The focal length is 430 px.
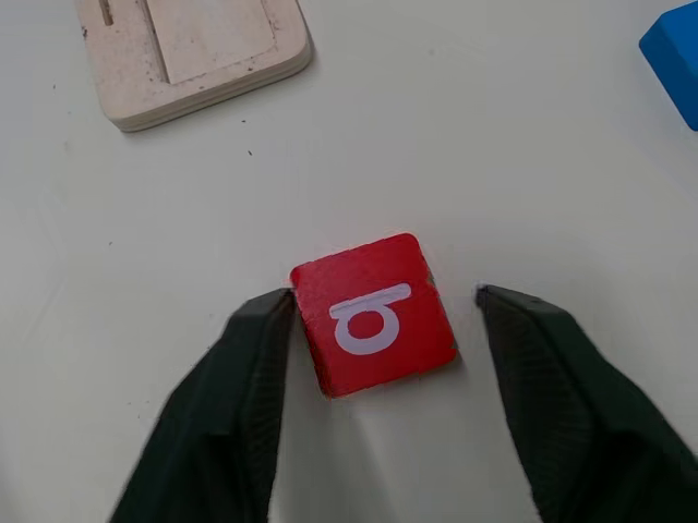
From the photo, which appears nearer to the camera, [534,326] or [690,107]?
[534,326]

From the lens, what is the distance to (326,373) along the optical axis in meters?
0.094

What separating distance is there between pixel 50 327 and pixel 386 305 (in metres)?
0.086

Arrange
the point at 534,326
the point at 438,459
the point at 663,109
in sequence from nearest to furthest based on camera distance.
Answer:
the point at 534,326
the point at 438,459
the point at 663,109

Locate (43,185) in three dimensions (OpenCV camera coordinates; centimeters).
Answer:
(-8.3, -2.1, 11.7)

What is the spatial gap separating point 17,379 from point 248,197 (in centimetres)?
7.4

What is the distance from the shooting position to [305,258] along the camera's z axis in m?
0.111

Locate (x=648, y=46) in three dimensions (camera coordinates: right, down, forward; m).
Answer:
(0.086, -0.061, 0.120)

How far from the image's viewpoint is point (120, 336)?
0.108m

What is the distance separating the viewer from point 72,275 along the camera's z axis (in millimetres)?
112

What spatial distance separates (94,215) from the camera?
116 mm

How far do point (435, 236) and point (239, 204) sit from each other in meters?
0.053

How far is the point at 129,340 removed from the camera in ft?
0.352

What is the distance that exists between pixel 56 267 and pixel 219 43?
0.076 metres

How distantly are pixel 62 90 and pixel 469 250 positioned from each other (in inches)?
4.88

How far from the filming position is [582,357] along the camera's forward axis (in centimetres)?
6.8

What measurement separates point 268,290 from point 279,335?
0.023m

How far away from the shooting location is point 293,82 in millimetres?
122

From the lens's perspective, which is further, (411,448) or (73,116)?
(73,116)

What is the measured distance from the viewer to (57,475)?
101 mm

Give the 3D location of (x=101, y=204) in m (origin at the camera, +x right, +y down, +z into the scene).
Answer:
(-0.066, -0.016, 0.117)

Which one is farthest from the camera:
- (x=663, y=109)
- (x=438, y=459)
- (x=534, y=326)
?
(x=663, y=109)

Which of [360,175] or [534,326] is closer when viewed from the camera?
[534,326]
